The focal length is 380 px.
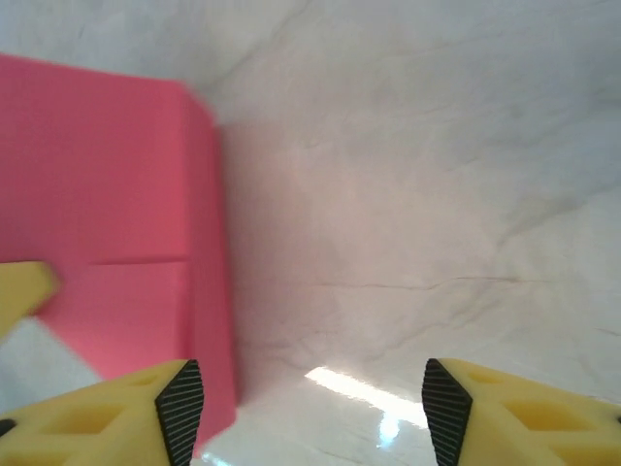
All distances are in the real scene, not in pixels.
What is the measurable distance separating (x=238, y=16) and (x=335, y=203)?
5.63 inches

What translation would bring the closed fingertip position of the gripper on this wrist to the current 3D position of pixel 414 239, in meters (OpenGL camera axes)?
(0.054, 0.033, -0.100)

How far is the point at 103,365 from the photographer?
7.75 inches

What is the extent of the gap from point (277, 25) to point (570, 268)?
0.673 ft

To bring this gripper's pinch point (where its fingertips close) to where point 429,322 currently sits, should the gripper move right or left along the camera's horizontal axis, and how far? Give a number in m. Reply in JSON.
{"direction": "right", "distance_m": 0.060}

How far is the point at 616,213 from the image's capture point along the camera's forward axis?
15.2 cm

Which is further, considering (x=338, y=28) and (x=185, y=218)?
(x=338, y=28)

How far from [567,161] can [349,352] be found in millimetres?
140

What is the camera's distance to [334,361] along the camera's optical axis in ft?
0.716

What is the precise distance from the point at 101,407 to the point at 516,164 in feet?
0.580

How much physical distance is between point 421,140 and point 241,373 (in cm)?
18.4

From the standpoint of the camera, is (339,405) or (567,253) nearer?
(567,253)

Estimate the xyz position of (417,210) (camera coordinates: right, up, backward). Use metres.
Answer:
(0.056, 0.012, -0.192)

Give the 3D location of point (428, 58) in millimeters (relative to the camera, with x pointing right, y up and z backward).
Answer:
(61, 87, -188)

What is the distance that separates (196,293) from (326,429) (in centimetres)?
11.0

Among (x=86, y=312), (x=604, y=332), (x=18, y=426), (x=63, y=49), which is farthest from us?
(x=63, y=49)

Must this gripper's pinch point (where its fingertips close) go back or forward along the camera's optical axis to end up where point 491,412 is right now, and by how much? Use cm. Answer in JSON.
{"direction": "back", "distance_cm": 2.9}

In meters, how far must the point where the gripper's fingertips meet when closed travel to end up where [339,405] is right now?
0.141

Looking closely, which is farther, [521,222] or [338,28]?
[338,28]

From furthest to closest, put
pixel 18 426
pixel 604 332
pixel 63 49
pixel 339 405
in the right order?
1. pixel 63 49
2. pixel 339 405
3. pixel 604 332
4. pixel 18 426

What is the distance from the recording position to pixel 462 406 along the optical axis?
0.233 feet

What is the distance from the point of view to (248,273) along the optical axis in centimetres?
24.9

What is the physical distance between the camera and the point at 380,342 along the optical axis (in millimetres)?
204

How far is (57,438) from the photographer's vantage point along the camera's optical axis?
0.058 m

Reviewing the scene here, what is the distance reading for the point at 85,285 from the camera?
191mm

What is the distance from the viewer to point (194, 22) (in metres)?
0.267

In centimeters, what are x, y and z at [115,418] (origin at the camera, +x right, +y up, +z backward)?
(-3.2, -3.1, -6.4)
